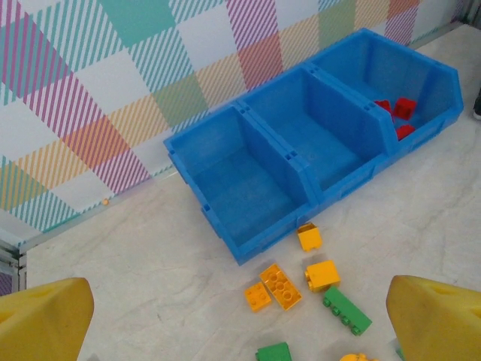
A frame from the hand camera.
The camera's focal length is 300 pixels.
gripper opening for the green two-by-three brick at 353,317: 25 millimeters
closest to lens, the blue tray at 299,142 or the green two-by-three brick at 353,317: The green two-by-three brick
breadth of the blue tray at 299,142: 246 millimeters
